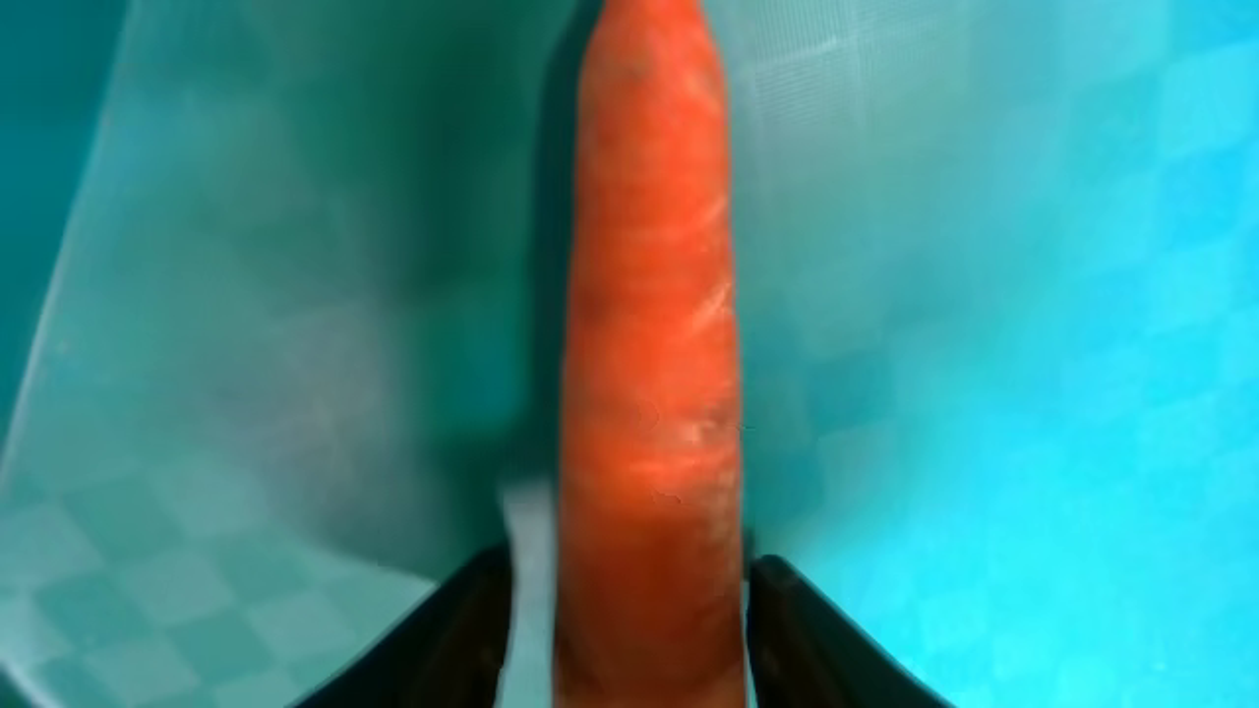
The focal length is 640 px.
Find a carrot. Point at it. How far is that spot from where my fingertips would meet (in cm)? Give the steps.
Where the fingertips would meet: pixel (624, 582), depth ≈ 9.5 cm
Carrot: pixel (650, 622), depth ≈ 7.5 cm
Ahead = object depth − fingertip depth = 7.5 − 9.5 = -2.0 cm
Right of the fingertips ≈ 0.3 cm
Down from the fingertips ≈ -0.2 cm
Straight-line distance = √(ahead² + right² + down²) = √((-2.0)² + 0.3² + (-0.2)²) = 2.0 cm
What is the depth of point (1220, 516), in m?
0.111
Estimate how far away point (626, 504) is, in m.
0.073
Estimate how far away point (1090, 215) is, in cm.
8.6
